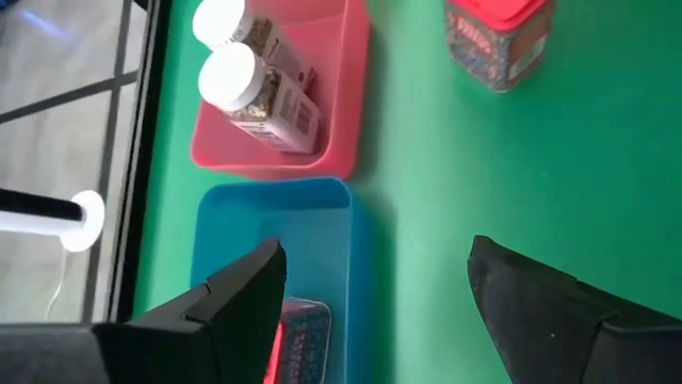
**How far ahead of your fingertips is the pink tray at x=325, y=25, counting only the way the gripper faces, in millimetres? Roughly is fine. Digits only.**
296

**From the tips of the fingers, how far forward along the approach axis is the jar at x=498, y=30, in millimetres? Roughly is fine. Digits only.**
130

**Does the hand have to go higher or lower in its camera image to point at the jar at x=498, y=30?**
up

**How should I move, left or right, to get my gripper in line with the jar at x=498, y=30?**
right

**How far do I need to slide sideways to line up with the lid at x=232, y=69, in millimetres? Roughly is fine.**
left by 86

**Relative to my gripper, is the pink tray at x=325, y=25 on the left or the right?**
left

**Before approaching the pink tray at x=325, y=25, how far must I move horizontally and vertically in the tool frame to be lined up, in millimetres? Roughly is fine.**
left by 31, up by 100

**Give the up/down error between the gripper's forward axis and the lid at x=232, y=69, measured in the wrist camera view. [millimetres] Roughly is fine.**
up by 56

